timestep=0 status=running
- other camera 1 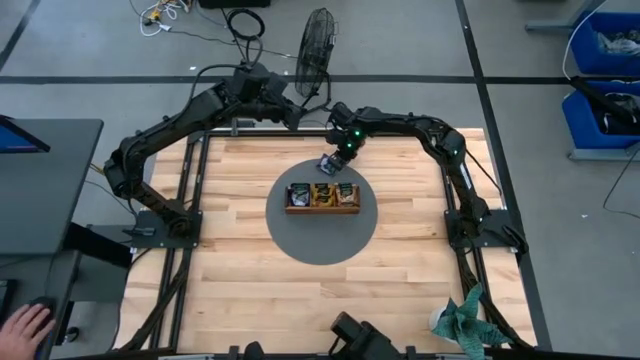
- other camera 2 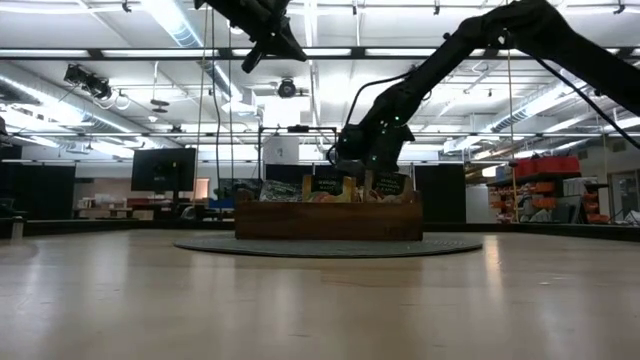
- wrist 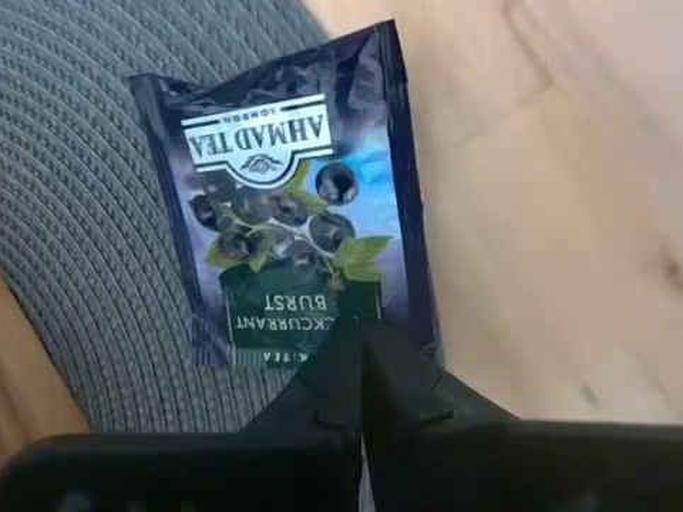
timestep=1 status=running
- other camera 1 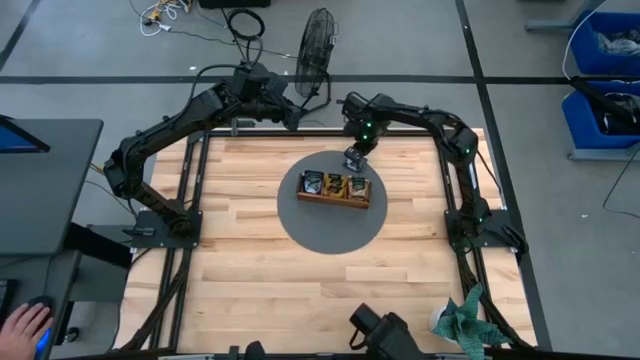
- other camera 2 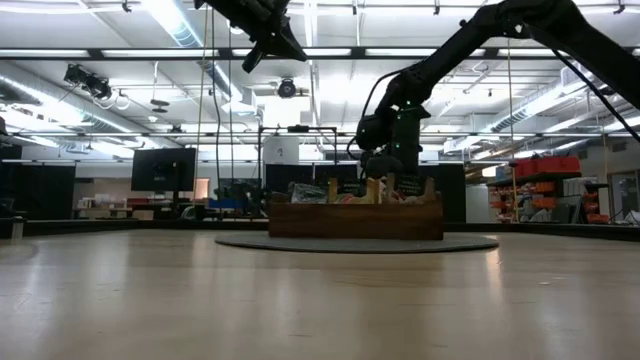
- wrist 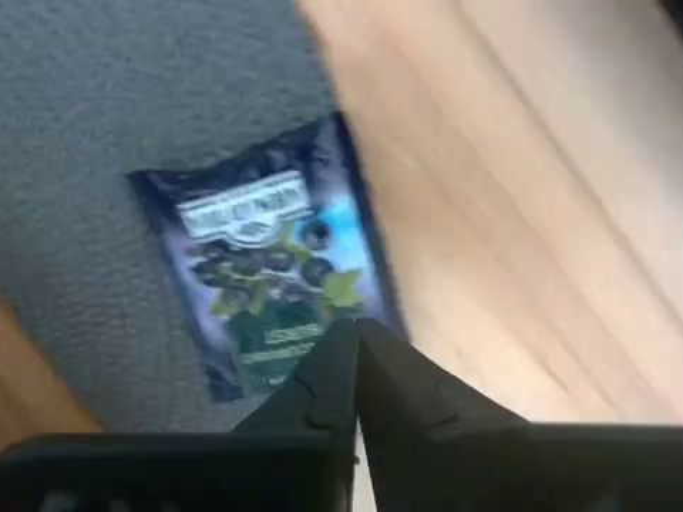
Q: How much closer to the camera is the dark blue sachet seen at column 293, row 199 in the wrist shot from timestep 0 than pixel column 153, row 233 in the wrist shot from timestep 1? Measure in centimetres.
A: 2.9
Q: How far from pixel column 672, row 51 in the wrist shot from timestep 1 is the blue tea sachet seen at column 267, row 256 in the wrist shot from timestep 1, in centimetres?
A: 11.1
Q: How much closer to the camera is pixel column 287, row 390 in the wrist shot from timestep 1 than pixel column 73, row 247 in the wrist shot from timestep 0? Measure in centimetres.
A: 6.9
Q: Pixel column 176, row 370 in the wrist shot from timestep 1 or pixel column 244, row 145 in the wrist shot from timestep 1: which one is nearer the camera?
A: pixel column 244, row 145 in the wrist shot from timestep 1
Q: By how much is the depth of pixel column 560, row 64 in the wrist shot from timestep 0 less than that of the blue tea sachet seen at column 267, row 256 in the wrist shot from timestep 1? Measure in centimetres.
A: 3.8
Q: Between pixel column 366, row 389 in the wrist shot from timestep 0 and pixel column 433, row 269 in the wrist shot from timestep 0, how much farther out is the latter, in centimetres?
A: 2.1
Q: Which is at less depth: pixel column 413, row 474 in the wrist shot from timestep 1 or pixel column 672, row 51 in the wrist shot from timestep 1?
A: pixel column 413, row 474 in the wrist shot from timestep 1
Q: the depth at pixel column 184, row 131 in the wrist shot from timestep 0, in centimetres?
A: 10.7
